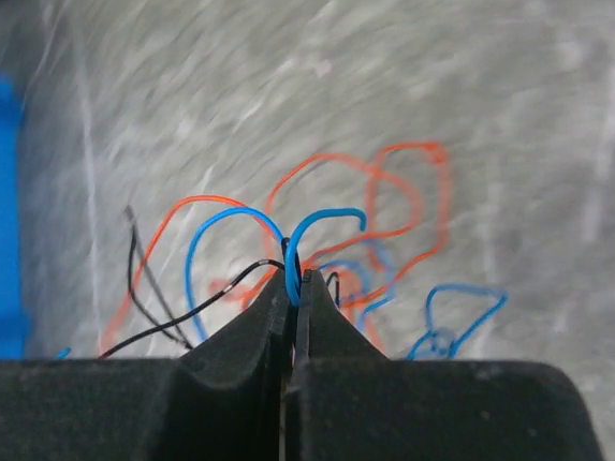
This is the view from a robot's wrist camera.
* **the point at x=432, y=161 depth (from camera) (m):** 0.231
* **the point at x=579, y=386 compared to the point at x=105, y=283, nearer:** point at x=579, y=386
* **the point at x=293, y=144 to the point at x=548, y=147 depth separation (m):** 0.037
